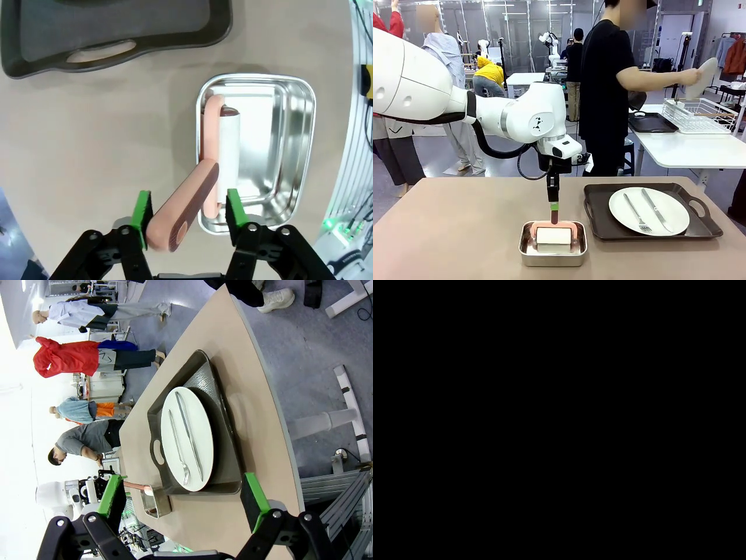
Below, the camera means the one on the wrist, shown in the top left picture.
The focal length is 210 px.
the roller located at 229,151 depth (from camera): 211mm
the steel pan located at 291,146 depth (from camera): 242mm
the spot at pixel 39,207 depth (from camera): 287mm
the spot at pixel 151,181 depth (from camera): 275mm
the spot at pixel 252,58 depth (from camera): 226mm
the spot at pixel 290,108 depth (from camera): 235mm
